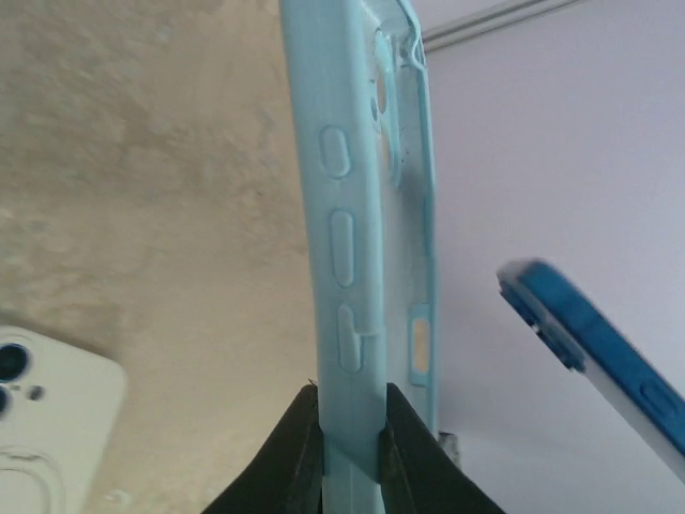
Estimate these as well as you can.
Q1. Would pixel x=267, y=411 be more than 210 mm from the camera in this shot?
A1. Yep

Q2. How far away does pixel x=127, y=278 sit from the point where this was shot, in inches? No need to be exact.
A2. 10

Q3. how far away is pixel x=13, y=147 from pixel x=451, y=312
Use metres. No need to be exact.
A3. 0.69

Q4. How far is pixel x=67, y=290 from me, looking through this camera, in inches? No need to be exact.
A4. 8

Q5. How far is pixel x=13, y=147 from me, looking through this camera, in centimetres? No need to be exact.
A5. 20

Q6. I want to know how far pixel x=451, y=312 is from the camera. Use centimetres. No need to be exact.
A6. 77

